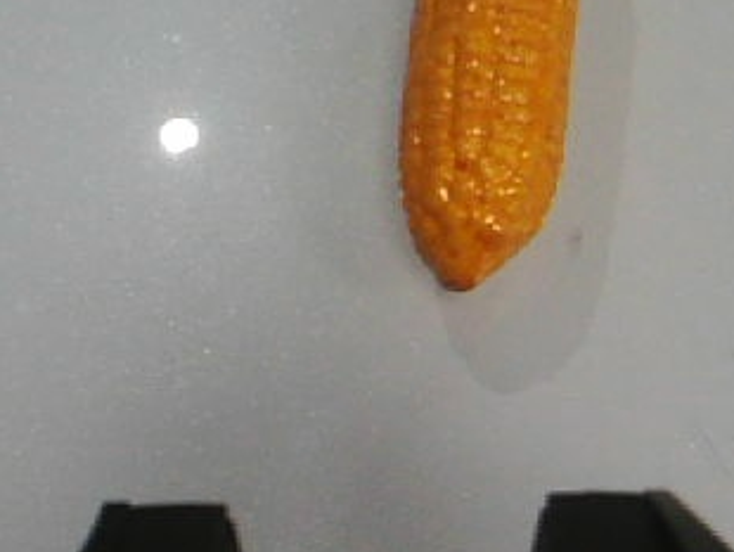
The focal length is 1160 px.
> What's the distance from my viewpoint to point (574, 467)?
The camera is 265 mm from point (574, 467).
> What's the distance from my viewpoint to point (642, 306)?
The camera is 280 mm from point (642, 306).
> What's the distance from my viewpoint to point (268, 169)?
The camera is 302 mm from point (268, 169).
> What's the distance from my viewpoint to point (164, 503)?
The camera is 257 mm from point (164, 503).
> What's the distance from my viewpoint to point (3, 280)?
The camera is 294 mm from point (3, 280).
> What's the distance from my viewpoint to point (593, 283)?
The camera is 283 mm from point (593, 283).
